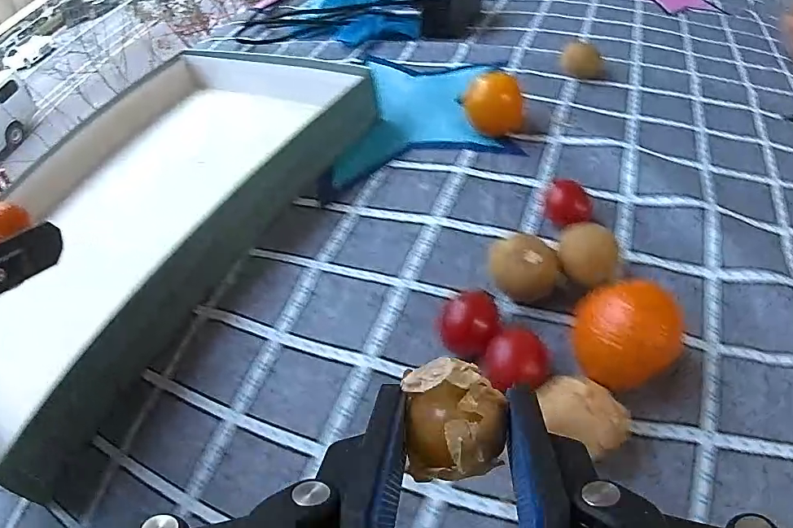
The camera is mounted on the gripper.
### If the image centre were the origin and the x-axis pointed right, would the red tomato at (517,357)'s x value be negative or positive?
positive

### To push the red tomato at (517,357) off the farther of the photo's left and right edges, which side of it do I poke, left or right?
right

